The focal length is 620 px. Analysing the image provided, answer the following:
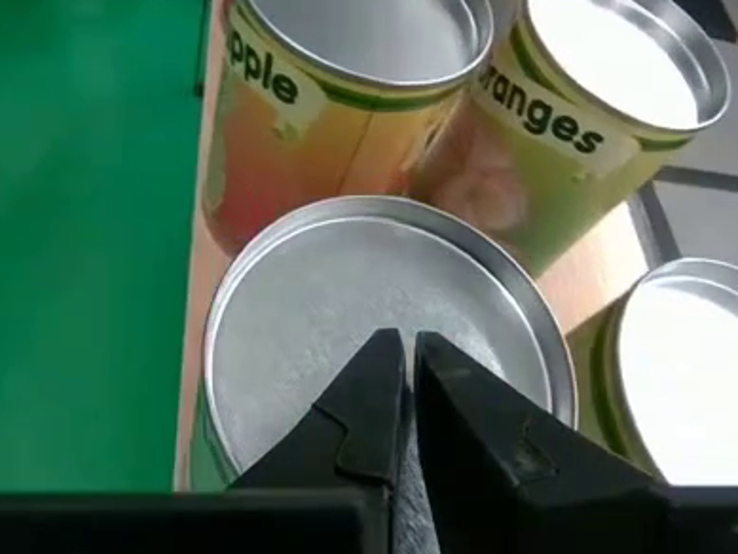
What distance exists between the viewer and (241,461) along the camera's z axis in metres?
0.088

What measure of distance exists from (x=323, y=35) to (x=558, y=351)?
85 mm

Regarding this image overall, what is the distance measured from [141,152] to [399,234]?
323 millimetres

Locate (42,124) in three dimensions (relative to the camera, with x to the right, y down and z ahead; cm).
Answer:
(-20.4, -9.6, 37.8)

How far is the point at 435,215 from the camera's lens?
0.381 ft

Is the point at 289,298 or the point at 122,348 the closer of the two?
the point at 289,298

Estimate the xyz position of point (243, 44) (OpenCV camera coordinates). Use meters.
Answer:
(-0.029, -0.054, 0.142)

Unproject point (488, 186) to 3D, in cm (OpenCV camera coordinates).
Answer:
(3.9, -2.9, 20.0)

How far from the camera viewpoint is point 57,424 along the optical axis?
304 millimetres

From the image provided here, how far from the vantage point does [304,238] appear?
0.109 metres

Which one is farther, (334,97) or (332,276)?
(334,97)

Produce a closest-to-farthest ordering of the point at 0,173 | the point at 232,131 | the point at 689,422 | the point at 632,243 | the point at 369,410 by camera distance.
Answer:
1. the point at 369,410
2. the point at 689,422
3. the point at 232,131
4. the point at 632,243
5. the point at 0,173

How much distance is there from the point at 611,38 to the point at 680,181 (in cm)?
196.9

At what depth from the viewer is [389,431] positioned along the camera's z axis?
0.230 feet

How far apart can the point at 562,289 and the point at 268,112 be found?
150 millimetres

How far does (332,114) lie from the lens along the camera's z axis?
14.5cm

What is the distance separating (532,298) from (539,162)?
7.7cm

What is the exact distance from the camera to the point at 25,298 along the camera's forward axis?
327mm

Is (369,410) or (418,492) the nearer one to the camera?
(369,410)

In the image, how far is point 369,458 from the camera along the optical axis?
0.210 ft

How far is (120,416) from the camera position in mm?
315

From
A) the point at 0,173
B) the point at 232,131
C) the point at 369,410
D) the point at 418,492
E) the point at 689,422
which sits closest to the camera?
the point at 369,410

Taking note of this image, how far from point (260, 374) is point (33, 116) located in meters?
0.362
